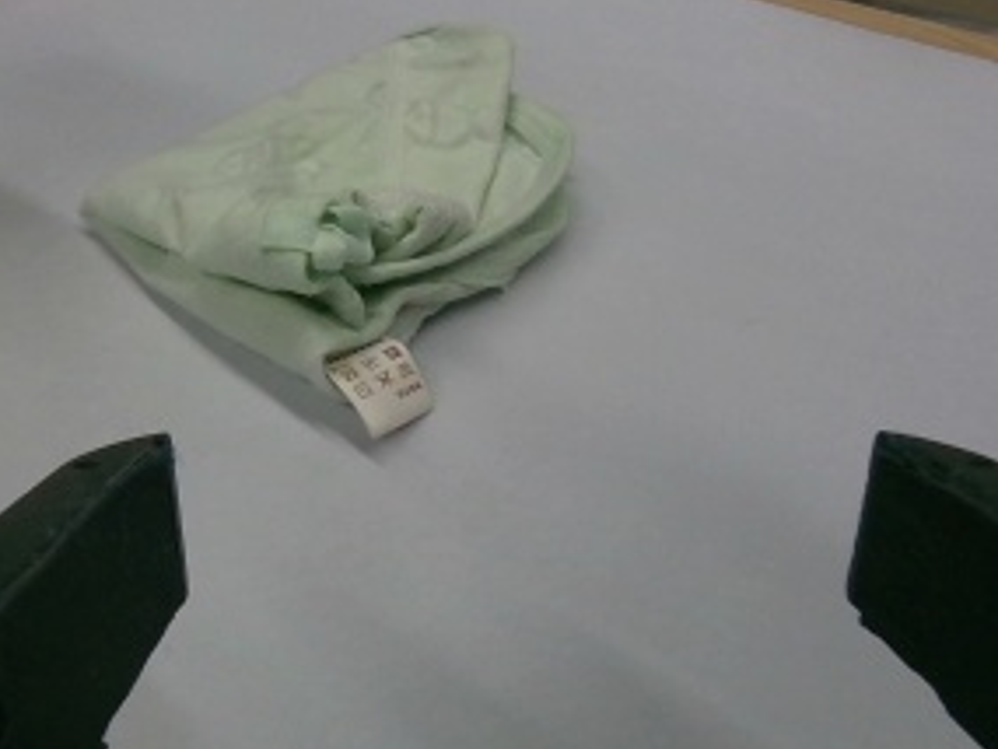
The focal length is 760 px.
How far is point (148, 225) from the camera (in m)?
0.20
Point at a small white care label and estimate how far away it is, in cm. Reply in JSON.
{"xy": [376, 379], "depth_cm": 17.0}
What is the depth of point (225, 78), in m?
0.29
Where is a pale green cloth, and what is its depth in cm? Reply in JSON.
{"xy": [362, 204], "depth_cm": 17.6}
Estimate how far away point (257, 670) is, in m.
0.13
